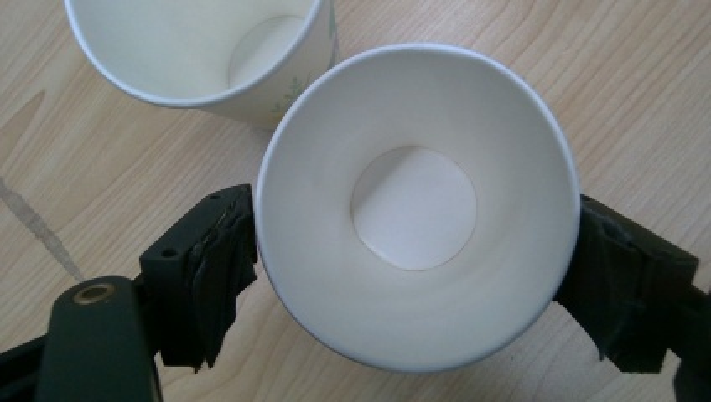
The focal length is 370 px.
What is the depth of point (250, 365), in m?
0.166
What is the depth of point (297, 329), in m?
0.164
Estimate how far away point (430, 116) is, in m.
0.104
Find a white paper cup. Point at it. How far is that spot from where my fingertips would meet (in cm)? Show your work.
Where the fingertips would meet: at (387, 207), depth ~ 11.2 cm
White paper cup: at (418, 200), depth ~ 14.0 cm
Forward = object depth - fingertip depth = 14.0 - 11.2 = 2.8 cm
Right of the fingertips ~ 1.4 cm
Down from the fingertips ~ -0.2 cm
Distance = sqrt(forward**2 + right**2 + down**2) = sqrt(2.8**2 + 1.4**2 + (-0.2)**2) = 3.1 cm
